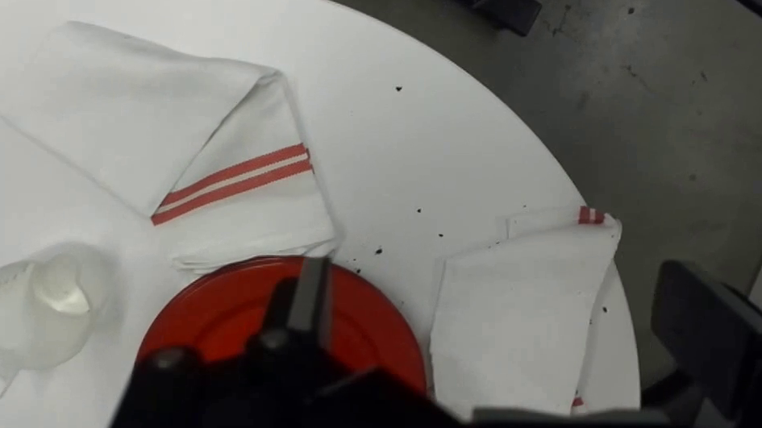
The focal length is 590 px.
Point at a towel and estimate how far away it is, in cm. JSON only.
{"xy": [169, 121], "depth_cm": 48.3}
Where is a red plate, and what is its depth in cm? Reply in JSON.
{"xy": [212, 316], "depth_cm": 50.0}
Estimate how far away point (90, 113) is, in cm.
47.6
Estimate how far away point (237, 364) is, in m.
0.117
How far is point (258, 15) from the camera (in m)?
0.487
